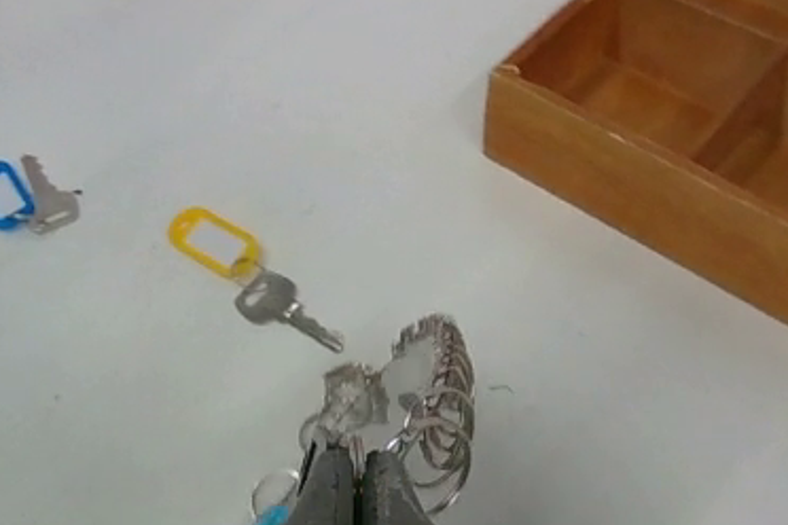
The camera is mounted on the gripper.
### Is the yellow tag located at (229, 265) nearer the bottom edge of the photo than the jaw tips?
No.

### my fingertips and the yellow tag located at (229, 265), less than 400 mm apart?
Yes.

